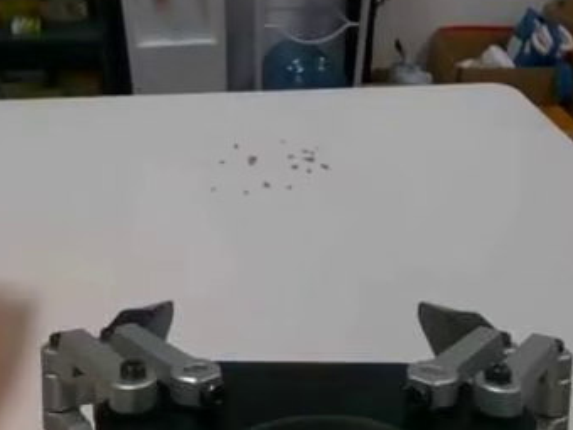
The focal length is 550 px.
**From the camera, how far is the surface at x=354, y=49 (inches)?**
around 71.9 in

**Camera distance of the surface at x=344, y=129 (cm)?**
around 58.3 cm

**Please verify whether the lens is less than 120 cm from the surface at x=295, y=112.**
yes

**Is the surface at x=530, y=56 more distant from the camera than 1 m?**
yes

